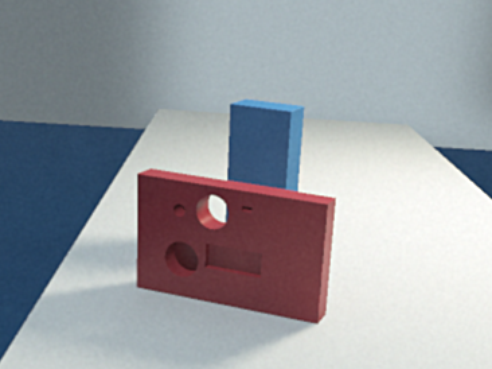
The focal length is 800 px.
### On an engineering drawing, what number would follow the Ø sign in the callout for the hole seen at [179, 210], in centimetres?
1.4 centimetres

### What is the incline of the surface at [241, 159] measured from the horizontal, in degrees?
90 deg

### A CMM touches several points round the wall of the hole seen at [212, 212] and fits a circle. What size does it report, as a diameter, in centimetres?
3.6 centimetres

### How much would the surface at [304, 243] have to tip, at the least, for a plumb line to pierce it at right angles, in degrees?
90 deg

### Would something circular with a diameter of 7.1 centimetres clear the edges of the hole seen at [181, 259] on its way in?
No

